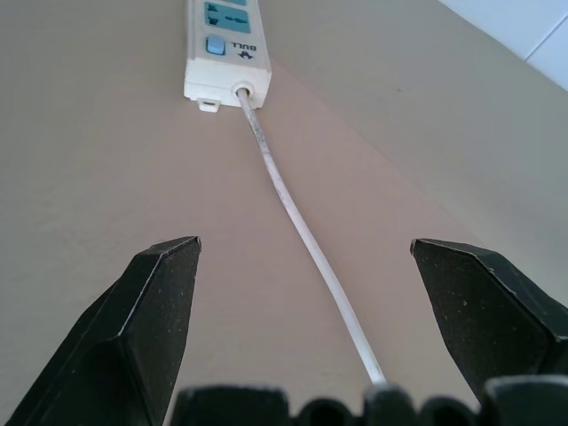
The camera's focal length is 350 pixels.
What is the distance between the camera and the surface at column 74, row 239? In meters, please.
0.181 meters
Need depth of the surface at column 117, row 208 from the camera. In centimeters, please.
19.9 centimeters
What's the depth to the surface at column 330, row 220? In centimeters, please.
24.5 centimeters
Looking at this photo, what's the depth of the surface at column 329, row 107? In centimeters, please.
32.0 centimeters
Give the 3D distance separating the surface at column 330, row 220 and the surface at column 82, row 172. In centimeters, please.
16.0 centimeters
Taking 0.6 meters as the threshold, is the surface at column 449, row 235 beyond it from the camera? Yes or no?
no
